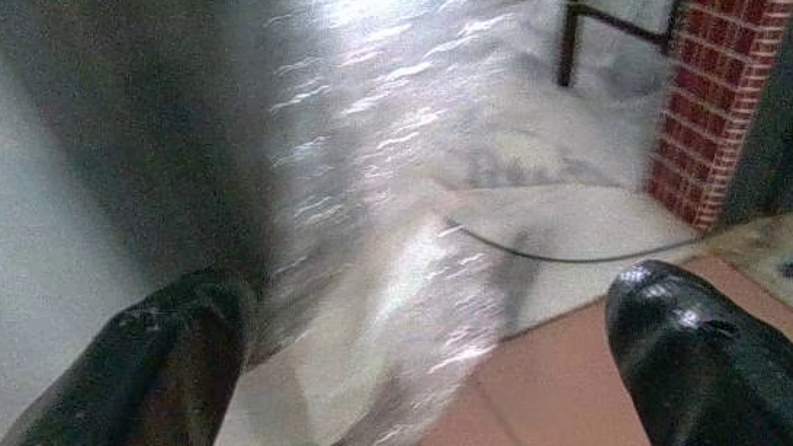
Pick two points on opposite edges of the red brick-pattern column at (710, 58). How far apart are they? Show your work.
Physical size ≈ 15.5 cm
Edges: (674, 45), (766, 78)
Size in pixels = √((766 - 674)² + (78 - 45)²) = 98 px
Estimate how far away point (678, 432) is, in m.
0.080
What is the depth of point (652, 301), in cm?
8.8
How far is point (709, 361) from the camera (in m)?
0.073
